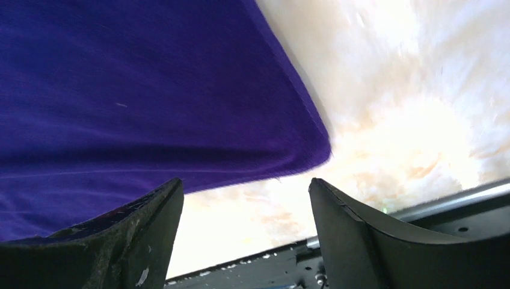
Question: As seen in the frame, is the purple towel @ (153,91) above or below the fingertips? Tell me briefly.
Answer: The purple towel @ (153,91) appears above the fingertips in the frame.

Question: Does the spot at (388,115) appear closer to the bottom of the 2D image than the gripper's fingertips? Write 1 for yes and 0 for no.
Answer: 0.

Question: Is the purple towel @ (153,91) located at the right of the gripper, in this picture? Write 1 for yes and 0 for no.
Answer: 0

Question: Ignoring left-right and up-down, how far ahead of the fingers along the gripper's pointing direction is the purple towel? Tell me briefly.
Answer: 0.058 metres forward.

